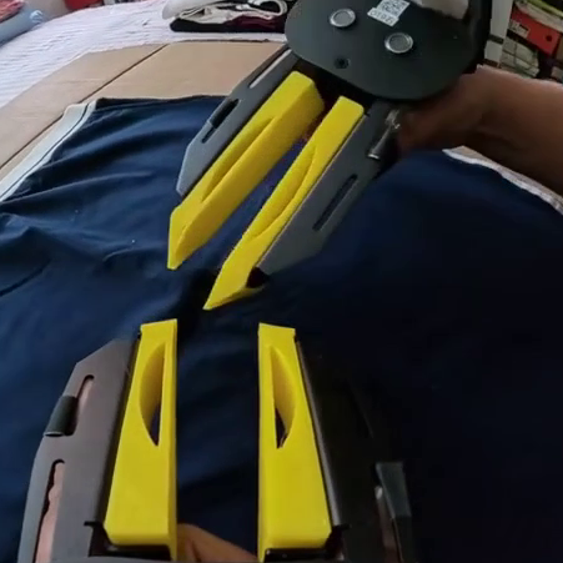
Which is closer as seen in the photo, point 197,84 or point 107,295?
point 107,295

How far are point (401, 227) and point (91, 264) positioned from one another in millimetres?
325

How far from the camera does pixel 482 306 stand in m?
0.317

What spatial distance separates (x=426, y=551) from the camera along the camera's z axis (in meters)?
0.193

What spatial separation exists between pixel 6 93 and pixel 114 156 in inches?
35.90

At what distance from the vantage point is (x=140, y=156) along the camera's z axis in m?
0.456

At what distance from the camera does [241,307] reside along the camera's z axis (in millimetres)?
294

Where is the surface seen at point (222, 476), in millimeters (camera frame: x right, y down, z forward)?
(-37, 135, 218)

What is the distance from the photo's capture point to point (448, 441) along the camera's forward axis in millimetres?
242

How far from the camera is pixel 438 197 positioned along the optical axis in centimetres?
40.8

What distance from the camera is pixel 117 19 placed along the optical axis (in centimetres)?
131.6

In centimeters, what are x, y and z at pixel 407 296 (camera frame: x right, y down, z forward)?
(11.7, 1.2, 32.0)

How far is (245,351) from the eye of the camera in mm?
276

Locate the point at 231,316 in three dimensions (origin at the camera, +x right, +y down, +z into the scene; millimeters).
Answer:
(-42, 29, 294)

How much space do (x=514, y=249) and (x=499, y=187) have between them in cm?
11.3

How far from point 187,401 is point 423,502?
193 millimetres

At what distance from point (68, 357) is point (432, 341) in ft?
1.055

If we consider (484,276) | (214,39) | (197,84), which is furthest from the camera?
(214,39)

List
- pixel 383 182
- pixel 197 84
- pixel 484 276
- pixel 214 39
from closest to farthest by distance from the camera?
1. pixel 484 276
2. pixel 383 182
3. pixel 197 84
4. pixel 214 39

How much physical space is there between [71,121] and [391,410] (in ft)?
2.158

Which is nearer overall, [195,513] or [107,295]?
[195,513]

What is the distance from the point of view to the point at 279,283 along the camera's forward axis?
0.319 meters

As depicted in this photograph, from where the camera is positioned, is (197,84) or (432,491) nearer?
(432,491)
